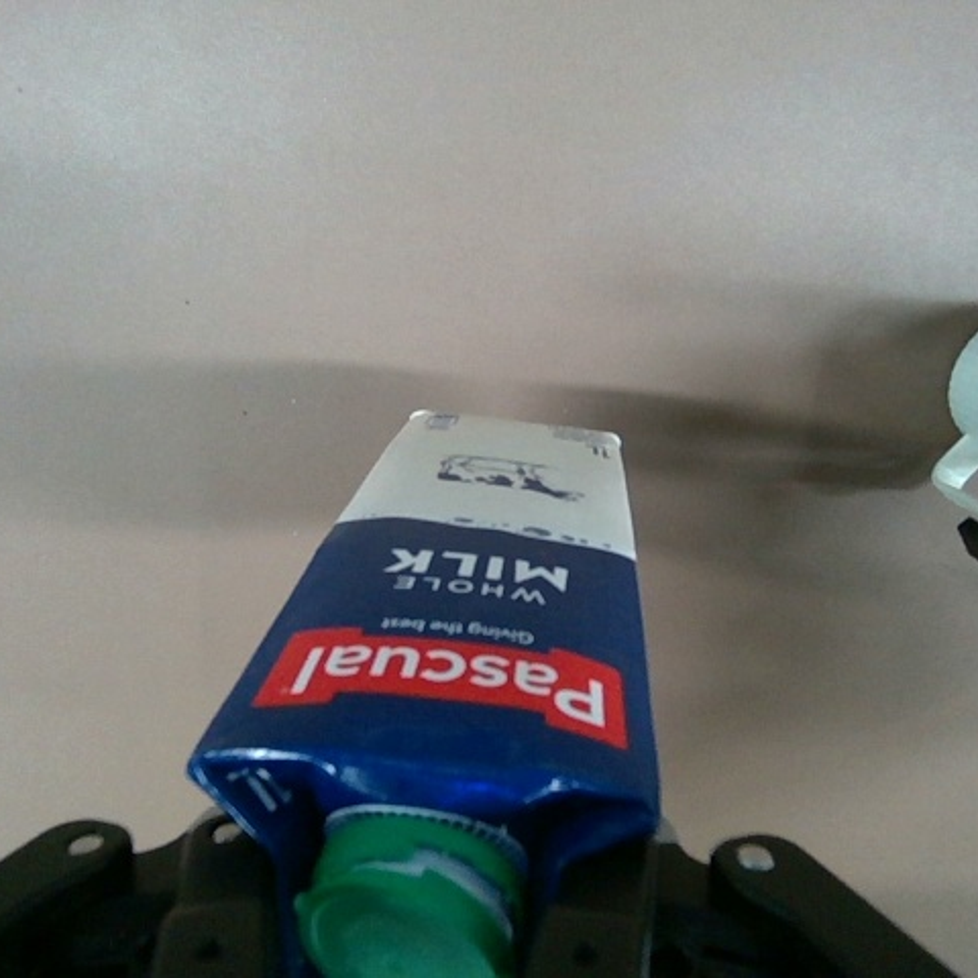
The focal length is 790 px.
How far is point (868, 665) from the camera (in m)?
0.451
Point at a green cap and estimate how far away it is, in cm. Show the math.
Pixel: (416, 895)
Endpoints: (308, 891), (520, 891)
Span in pixels = 520 − 308 = 212 px
Actual span ≈ 2.8 cm
Depth = focal length × actual span / span in pixels = 790 × 2.8 / 212 = 10.4 cm
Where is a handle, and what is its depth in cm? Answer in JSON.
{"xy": [964, 459], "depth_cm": 39.2}
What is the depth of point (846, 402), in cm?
39.4
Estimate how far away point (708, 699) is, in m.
0.460
